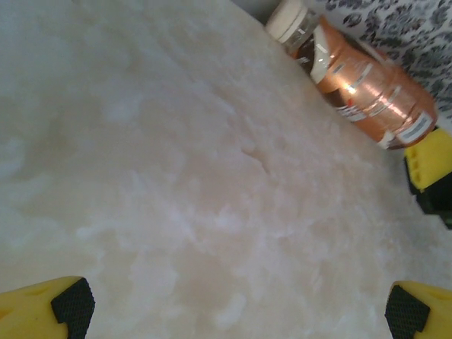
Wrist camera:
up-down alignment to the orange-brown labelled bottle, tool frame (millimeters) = 46 up
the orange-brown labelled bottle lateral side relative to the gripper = right
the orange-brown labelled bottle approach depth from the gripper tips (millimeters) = 181
